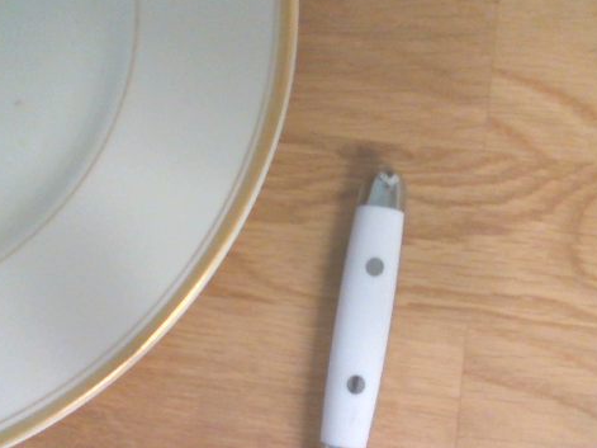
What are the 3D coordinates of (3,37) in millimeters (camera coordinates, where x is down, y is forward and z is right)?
(-51, 215, -81)

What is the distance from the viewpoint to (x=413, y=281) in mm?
213

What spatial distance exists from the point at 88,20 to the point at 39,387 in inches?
3.89

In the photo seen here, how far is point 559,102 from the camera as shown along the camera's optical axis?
0.717ft

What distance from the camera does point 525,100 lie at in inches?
8.61

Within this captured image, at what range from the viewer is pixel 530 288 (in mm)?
212

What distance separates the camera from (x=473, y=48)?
0.723ft

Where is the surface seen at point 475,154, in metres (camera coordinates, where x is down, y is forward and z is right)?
(-0.019, 0.217, 0.050)

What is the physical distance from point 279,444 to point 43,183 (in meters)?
0.10

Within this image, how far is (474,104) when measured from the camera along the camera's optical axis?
219mm

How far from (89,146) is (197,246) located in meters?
0.04

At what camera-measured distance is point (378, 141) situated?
8.56 inches

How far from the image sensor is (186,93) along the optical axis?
0.658ft

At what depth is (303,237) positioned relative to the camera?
8.44 inches

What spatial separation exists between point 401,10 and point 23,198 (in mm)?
117

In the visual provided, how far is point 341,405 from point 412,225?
0.05m

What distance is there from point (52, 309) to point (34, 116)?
55mm

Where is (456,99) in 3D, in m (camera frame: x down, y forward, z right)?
(-0.035, 0.219, 0.045)
